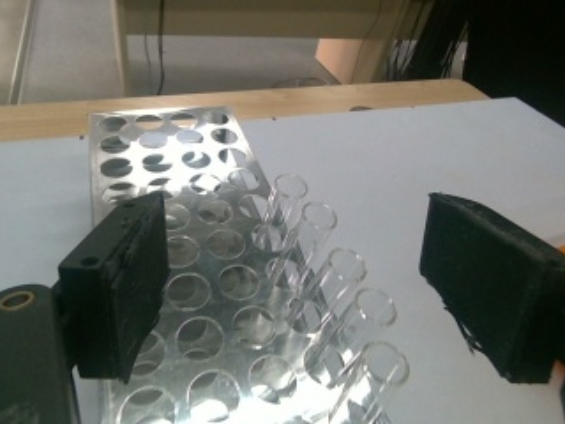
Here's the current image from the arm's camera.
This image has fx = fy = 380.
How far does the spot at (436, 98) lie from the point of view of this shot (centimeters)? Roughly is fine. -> Roughly 59 cm.
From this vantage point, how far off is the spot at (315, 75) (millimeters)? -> 2152 mm from the camera.
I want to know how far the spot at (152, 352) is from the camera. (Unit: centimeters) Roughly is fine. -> 15 cm.
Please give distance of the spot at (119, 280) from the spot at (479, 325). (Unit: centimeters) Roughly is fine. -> That's roughly 7 cm.
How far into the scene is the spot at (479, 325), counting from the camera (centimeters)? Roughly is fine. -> That's 8 cm.
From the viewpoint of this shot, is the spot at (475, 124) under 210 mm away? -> no
